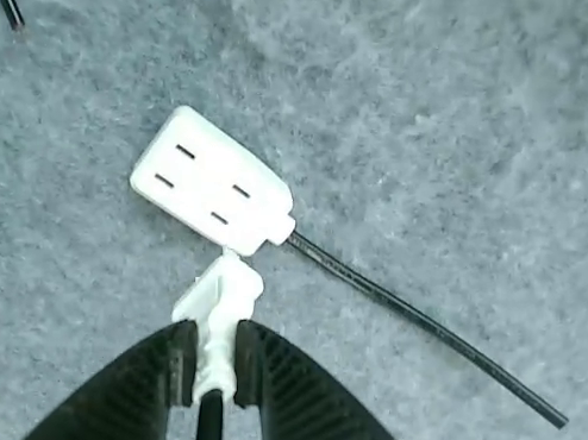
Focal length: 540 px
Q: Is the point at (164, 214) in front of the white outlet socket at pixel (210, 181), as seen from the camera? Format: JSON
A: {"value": false}
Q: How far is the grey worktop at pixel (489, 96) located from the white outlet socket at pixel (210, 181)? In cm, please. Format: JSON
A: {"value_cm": 10.3}
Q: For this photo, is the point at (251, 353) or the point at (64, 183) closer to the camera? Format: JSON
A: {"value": "point at (251, 353)"}
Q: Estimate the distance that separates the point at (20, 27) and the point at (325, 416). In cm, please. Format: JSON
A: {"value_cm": 16.9}
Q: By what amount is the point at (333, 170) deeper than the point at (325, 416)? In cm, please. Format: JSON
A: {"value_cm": 10.8}
